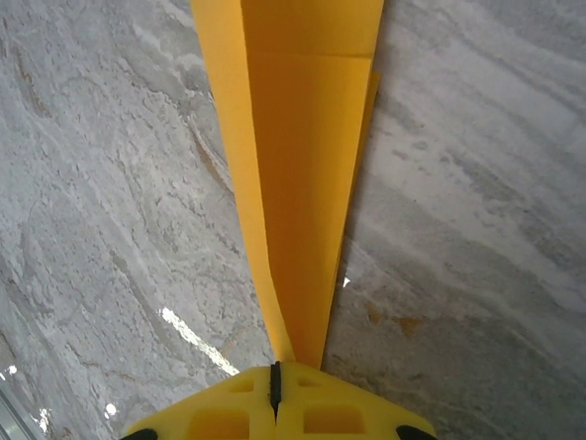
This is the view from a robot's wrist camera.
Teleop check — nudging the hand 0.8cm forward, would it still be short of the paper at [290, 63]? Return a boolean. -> True
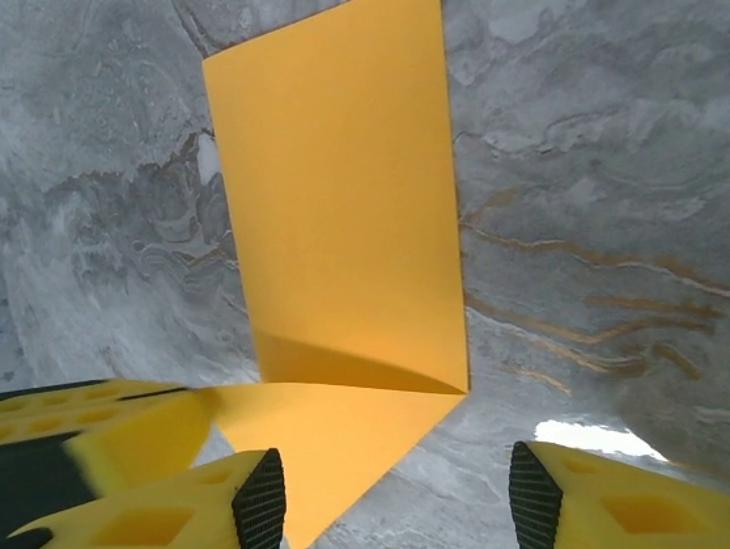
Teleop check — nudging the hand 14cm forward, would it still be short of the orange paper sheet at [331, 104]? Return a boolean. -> False
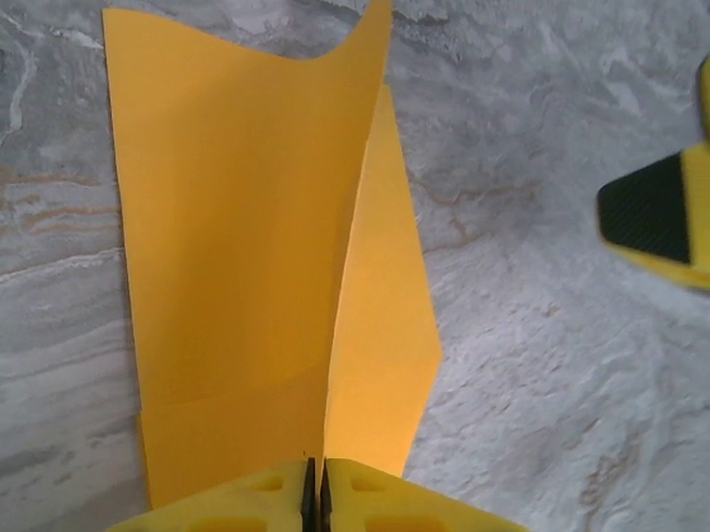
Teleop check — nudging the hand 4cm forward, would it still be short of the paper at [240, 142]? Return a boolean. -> True
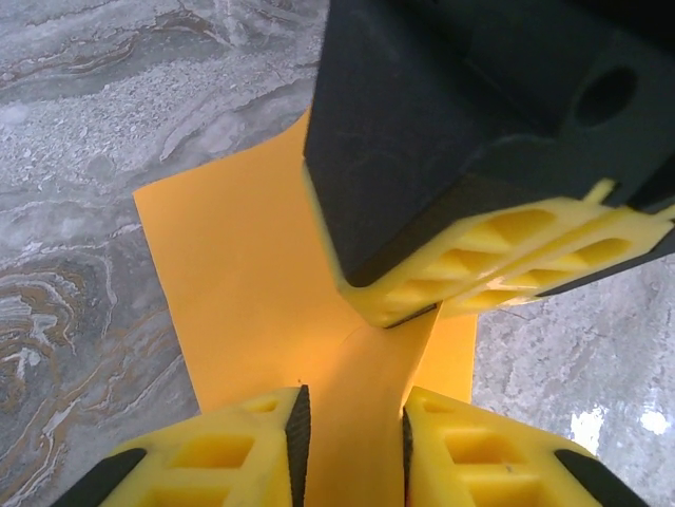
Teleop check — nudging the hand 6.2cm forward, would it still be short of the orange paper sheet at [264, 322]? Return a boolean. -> False
